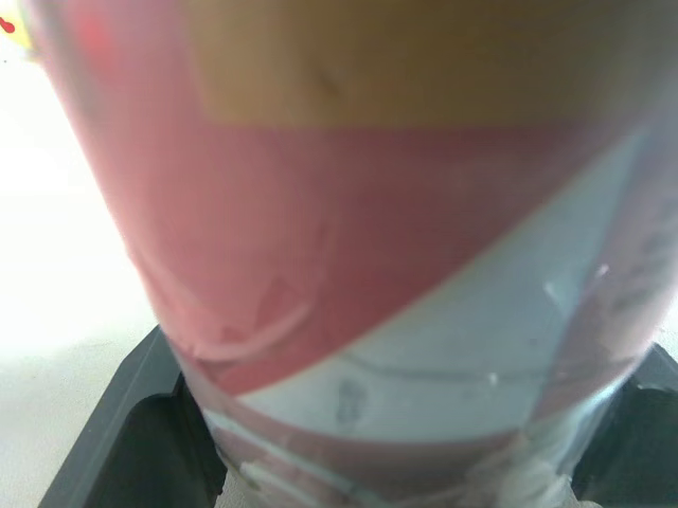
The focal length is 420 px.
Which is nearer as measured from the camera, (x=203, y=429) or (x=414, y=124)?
(x=414, y=124)

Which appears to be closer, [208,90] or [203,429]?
[208,90]

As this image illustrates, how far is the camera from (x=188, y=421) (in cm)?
6.5

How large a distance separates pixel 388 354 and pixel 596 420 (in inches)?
1.44

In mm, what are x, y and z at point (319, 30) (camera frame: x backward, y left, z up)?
(-42, 2, 23)

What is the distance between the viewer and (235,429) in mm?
61

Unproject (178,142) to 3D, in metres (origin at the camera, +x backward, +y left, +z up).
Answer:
(-0.050, 0.019, 0.013)

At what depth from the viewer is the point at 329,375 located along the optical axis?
0.186 ft

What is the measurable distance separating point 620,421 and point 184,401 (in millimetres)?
66

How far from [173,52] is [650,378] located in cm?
7.7

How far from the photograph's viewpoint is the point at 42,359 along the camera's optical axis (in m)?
0.106

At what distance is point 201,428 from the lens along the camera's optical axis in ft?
0.219

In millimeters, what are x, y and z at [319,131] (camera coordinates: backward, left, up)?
(-46, 2, 13)

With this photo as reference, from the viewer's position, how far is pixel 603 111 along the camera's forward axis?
0.048 metres

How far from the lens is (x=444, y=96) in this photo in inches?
1.74

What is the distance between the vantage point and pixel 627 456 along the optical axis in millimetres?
61

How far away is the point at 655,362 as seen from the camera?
6.1 centimetres

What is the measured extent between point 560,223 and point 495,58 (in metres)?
0.022
